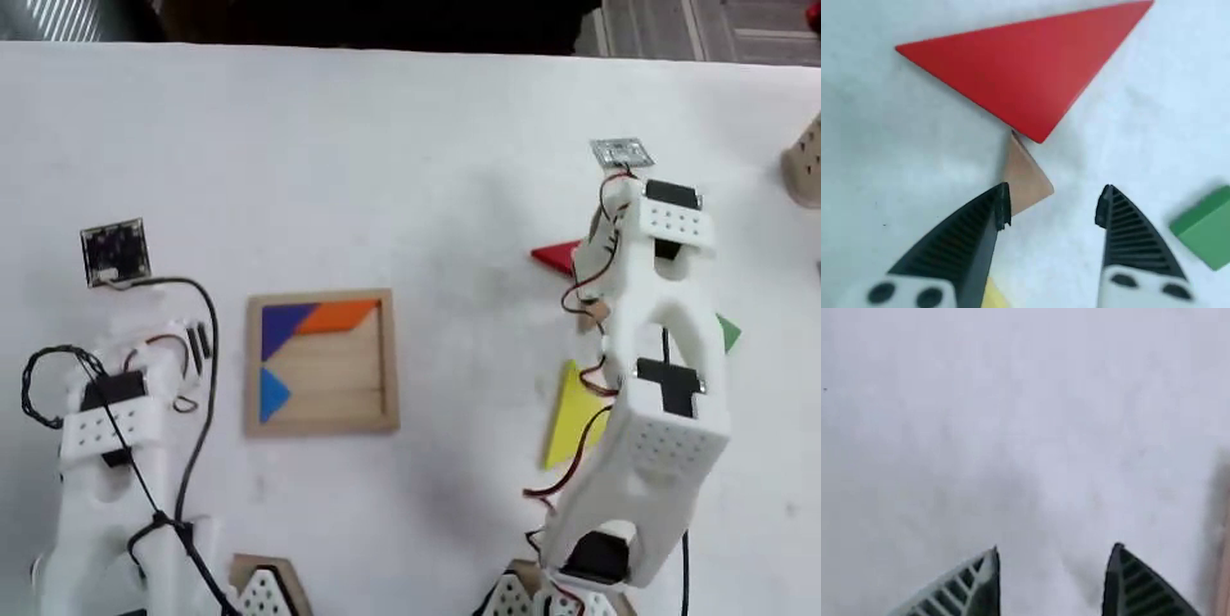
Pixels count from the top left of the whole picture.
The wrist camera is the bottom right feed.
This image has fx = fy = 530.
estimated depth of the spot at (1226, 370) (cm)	15.8
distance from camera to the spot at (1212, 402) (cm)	15.7
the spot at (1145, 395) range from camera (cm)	15.7
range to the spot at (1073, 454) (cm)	15.5
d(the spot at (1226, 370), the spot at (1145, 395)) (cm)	2.5
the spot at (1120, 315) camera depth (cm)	15.9
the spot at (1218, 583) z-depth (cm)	15.1
